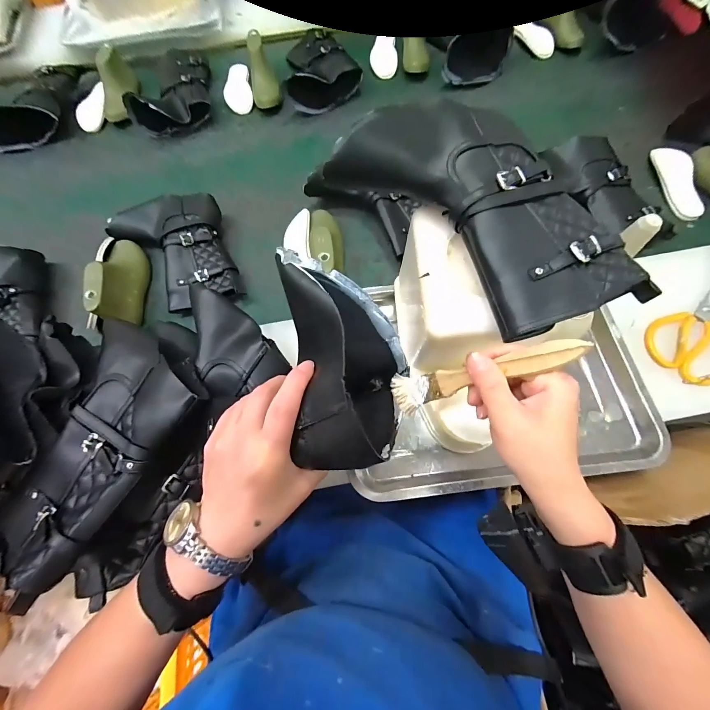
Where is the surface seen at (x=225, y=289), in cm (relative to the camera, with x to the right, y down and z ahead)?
(-22.0, -11.2, 55.2)

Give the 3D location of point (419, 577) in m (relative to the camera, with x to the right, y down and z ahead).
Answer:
(0.075, 0.260, 0.380)

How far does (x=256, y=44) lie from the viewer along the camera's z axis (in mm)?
709

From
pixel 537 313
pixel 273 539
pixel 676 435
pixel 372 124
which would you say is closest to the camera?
pixel 537 313

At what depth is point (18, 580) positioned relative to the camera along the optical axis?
0.870 ft

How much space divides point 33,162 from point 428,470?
3.396ft

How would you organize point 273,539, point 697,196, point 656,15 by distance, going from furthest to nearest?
point 656,15 > point 697,196 > point 273,539

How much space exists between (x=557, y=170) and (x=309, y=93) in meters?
0.54

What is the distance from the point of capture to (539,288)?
0.26 metres

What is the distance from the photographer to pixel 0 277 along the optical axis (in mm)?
534

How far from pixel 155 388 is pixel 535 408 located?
13.42 inches

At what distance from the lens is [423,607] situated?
0.35m

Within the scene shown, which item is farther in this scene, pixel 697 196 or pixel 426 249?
pixel 697 196

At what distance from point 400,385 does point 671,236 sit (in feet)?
2.08

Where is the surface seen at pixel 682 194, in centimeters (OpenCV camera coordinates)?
(61.9, -30.4, 61.4)

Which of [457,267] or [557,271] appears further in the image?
[457,267]

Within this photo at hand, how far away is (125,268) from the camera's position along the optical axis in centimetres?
53.9

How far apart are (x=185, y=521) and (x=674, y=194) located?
3.055ft

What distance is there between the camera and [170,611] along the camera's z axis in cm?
21.5

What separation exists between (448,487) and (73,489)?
15.15 inches

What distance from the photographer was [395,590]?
35.9 centimetres

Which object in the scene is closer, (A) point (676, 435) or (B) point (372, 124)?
(B) point (372, 124)

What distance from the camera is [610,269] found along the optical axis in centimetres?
26.2
